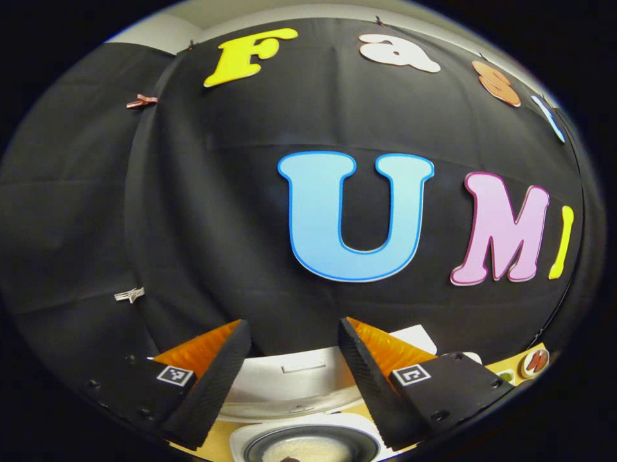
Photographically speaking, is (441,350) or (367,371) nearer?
(367,371)

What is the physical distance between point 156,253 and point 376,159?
0.648m

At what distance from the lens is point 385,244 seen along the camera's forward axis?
410mm

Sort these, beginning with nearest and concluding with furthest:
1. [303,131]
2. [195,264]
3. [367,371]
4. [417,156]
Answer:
[367,371] < [417,156] < [303,131] < [195,264]

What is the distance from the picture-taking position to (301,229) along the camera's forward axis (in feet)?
1.451

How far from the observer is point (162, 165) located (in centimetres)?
45.9

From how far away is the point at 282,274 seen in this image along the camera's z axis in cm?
45.5

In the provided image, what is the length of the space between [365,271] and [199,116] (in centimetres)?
63.5

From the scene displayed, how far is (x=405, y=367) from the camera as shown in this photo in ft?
0.236

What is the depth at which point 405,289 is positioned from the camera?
0.407 metres

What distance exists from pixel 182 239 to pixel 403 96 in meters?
0.717

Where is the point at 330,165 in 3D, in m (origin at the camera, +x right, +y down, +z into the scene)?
(0.049, -0.159, 0.420)

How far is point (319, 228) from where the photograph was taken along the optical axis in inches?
17.18

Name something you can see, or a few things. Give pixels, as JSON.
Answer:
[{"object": "pot", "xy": [311, 445]}]

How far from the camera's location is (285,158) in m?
0.435

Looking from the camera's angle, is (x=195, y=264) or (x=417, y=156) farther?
(x=195, y=264)

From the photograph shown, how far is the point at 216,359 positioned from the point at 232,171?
0.472 metres

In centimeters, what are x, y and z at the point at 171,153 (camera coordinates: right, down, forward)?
(-38.2, -25.5, 44.8)
